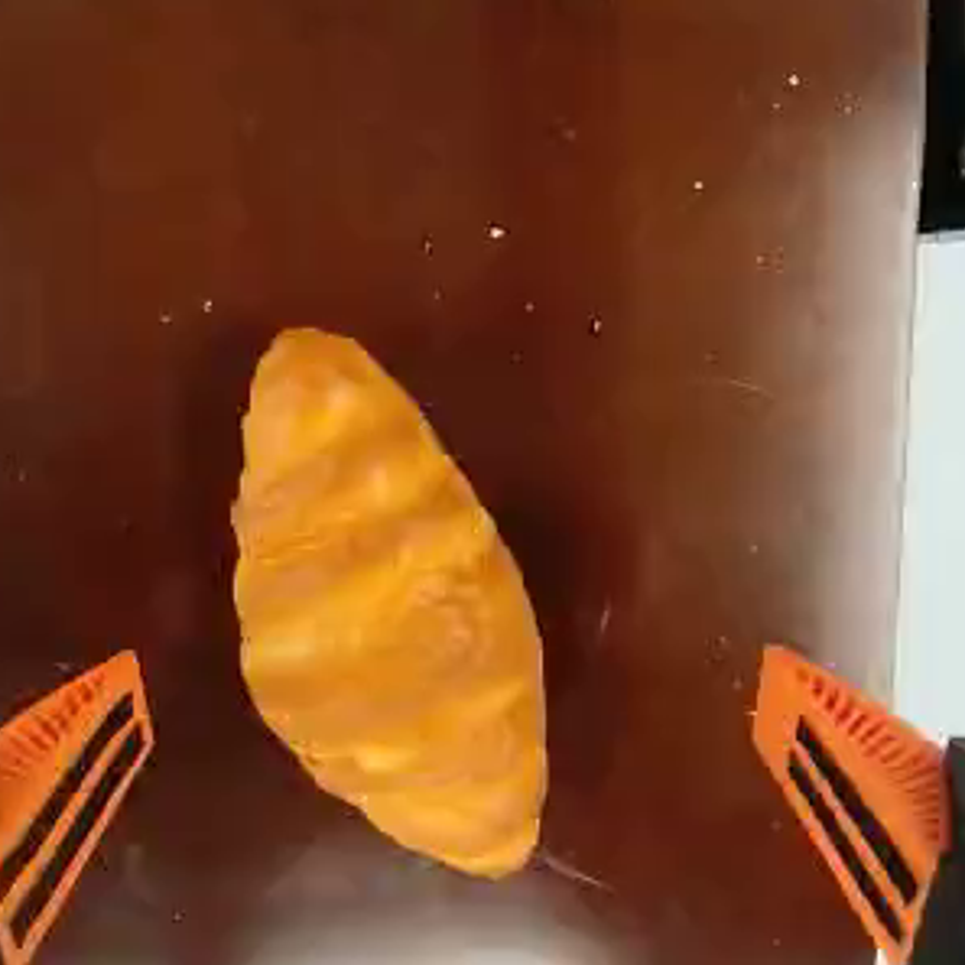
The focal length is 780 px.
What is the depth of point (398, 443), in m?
0.17
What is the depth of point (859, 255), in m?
0.19
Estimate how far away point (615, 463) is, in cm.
20.0
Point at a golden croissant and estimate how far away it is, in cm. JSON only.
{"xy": [388, 618], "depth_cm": 16.0}
